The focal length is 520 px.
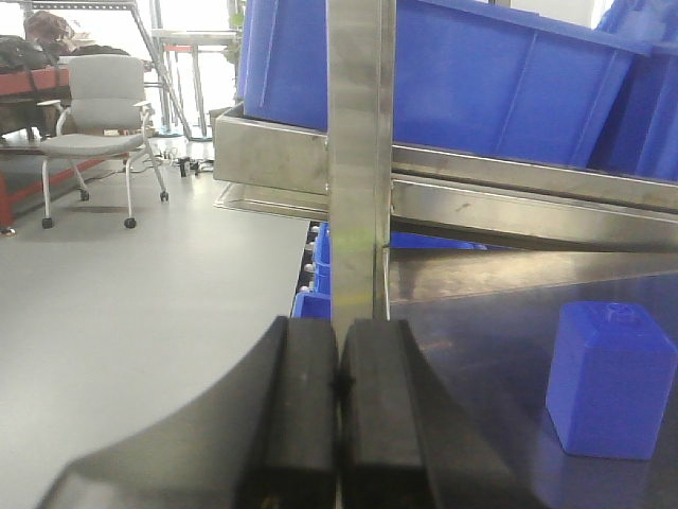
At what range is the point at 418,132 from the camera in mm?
623

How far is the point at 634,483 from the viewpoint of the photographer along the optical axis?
26.8cm

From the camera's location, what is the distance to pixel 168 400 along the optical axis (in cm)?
152.8

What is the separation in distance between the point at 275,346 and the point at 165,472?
0.041 metres

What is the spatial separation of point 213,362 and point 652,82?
1448mm

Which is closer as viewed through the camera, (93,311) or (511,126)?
(511,126)

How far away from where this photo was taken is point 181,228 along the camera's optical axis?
2.822 m

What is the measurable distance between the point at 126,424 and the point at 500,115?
1286 millimetres

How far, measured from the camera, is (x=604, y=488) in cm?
26.7

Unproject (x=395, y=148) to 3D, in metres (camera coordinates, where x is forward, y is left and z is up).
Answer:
(0.574, -0.076, 0.089)

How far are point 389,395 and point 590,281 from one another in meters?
0.453

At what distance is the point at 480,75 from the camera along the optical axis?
23.83 inches

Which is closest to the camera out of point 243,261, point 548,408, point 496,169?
point 548,408

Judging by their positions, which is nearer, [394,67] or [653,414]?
[653,414]

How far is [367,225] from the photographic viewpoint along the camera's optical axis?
53.5cm

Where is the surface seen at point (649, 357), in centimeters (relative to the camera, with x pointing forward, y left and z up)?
(26.0, -15.9, -6.2)

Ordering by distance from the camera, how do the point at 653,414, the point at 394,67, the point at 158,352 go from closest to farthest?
the point at 653,414 < the point at 394,67 < the point at 158,352

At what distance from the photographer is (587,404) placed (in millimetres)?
270

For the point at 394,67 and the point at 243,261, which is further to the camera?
the point at 243,261

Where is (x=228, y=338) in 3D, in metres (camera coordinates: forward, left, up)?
(1.829, 0.338, -0.375)

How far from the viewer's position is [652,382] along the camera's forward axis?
26.4cm

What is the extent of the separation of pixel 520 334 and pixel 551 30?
367mm

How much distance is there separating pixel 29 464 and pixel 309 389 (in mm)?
1511
